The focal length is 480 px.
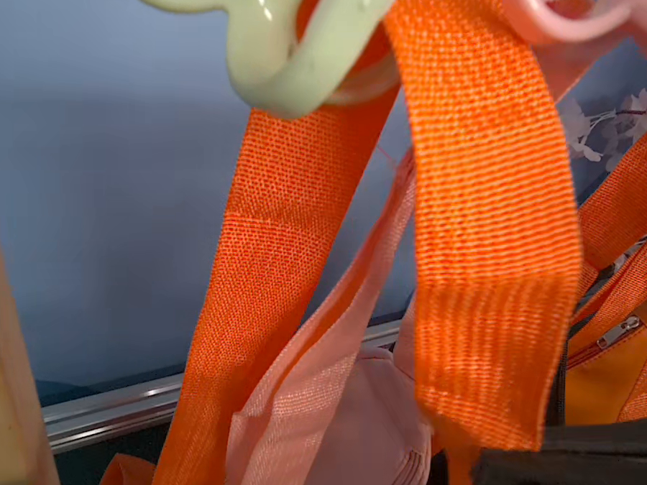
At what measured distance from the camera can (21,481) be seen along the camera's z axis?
11.1 centimetres

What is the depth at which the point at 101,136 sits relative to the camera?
324mm

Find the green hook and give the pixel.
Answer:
(267, 21)

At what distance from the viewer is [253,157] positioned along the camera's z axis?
135 millimetres

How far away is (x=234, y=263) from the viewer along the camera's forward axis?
0.148m

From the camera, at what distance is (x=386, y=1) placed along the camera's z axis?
83mm

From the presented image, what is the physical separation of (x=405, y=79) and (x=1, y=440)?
108mm

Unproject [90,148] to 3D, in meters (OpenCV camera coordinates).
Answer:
(-0.155, -0.058, 0.326)

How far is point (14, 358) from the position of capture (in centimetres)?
10.4

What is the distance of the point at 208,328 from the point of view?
15.4 centimetres

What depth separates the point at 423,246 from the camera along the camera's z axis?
3.83 inches

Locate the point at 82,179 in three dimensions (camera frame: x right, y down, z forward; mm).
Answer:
(-166, -40, 336)
